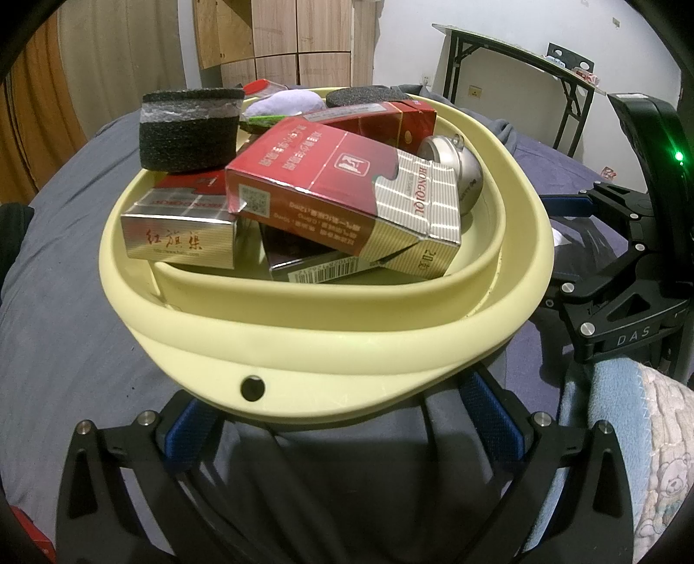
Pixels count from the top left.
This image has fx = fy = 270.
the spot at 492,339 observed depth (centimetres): 6.9
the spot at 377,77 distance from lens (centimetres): 167.0
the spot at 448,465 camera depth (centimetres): 8.2
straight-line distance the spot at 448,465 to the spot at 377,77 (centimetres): 239.6
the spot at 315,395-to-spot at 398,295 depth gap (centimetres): 2.5
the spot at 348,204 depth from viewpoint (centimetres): 8.2
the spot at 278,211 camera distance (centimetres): 8.8
